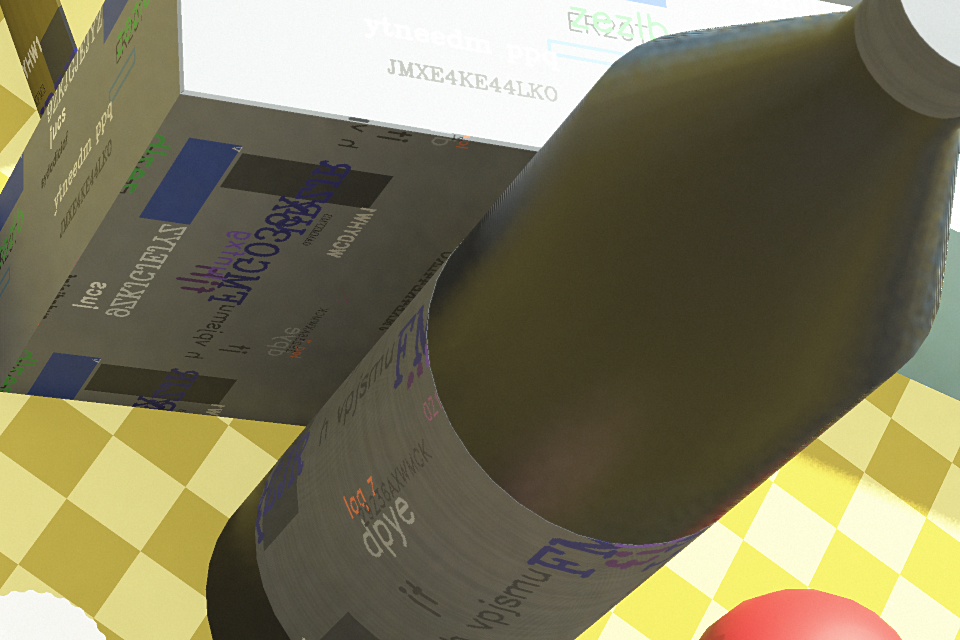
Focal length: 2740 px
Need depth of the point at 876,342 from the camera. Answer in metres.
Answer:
0.555 m
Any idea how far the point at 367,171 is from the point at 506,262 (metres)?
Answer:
0.083 m
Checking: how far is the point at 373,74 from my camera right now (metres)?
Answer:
0.643 m
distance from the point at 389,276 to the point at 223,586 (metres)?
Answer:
0.097 m
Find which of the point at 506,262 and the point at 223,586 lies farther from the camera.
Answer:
the point at 223,586
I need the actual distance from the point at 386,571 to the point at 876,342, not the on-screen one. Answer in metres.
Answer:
0.154 m
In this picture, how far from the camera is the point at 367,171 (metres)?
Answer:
0.656 m
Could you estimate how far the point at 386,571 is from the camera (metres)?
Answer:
0.655 m
